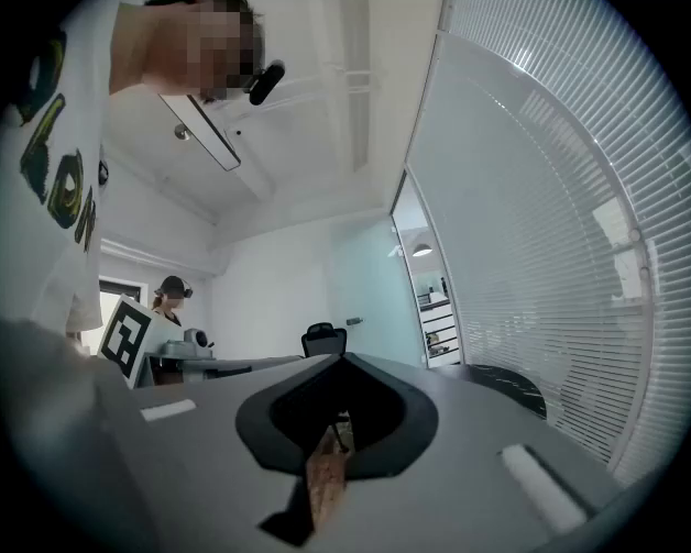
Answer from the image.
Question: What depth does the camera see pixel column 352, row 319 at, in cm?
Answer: Estimated at 199.9cm.

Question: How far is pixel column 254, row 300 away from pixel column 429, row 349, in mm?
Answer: Best guess: 2685mm.

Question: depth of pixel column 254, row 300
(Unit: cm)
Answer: Looks like 221.8cm.

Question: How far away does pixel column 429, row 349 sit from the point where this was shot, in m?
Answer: Looks like 2.250m.

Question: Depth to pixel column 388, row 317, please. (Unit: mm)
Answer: Pixel column 388, row 317 sits about 2012mm away.

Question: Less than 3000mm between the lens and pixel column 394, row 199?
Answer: yes

